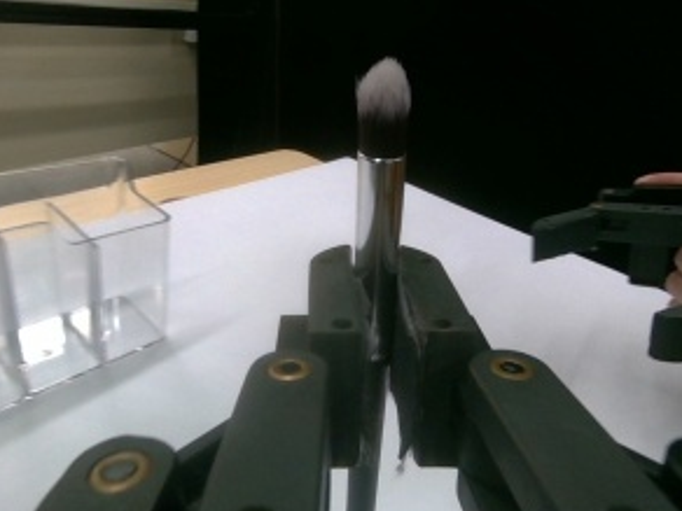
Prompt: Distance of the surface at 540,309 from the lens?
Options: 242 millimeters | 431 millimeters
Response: 431 millimeters

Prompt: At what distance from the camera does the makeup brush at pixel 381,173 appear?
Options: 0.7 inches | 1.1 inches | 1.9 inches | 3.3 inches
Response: 3.3 inches

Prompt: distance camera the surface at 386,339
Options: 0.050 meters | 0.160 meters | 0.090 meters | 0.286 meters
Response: 0.090 meters

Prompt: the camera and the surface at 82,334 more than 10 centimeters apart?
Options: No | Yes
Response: Yes

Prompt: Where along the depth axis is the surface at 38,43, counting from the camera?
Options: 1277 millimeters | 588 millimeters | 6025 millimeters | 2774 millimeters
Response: 1277 millimeters

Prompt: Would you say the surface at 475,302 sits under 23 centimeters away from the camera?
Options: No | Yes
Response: No

